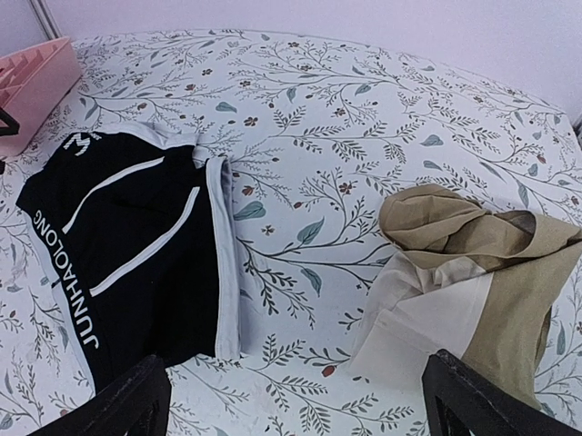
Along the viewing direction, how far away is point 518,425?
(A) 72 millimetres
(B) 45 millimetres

B

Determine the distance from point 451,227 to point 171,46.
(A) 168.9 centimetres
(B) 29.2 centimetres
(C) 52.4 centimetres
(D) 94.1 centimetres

C

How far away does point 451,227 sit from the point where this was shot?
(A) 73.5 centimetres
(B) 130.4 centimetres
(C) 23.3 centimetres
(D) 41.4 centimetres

C

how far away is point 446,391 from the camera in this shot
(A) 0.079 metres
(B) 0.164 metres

A

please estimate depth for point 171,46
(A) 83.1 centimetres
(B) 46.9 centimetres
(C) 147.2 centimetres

B

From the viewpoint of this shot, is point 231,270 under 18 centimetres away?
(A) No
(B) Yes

A

